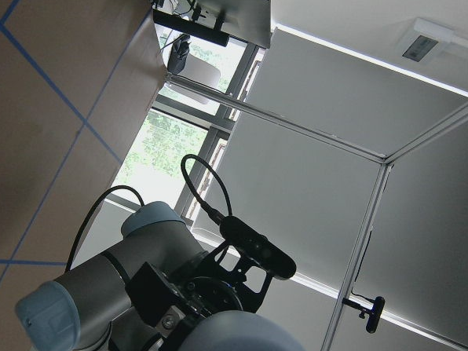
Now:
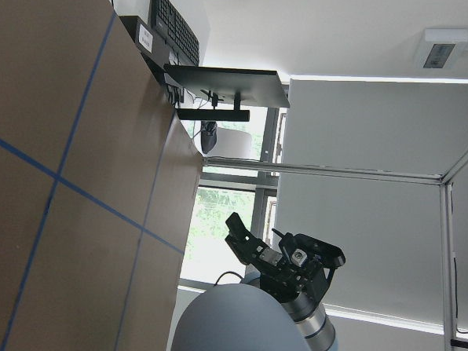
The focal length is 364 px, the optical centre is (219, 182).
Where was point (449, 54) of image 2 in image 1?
[429, 50]
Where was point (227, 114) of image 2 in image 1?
[205, 31]
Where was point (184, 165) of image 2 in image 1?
[145, 73]
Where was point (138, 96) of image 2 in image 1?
out of view
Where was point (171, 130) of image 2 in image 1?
[141, 29]
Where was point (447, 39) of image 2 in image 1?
[433, 35]
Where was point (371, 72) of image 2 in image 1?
[353, 45]
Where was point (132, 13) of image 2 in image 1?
out of view
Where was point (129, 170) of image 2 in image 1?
[85, 52]
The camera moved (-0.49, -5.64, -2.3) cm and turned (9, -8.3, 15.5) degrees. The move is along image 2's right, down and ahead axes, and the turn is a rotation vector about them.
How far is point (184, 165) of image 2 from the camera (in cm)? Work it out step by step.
Same point in image 1: (145, 73)
Lens distortion: small
With the camera's turn undone = (145, 73) rotated by (-9, 8.3, -15.5) degrees = (182, 149)
Disparity in y = 149 - 165 = -16 px
Pixels from centre = 149 - 182 = -33 px
Depth = (focal length * move down - pixels from centre * move ahead) / disparity = (364 * (-5.64) - (-33) * (-2.3)) / (-16) = (-2052.96 - 75.9) / (-16) = -2128.86 / (-16) = 133.1 cm
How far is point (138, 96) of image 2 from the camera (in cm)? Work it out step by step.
Same point in image 1: out of view, so can't triangulate
Depth by eye ~ 95.5 cm
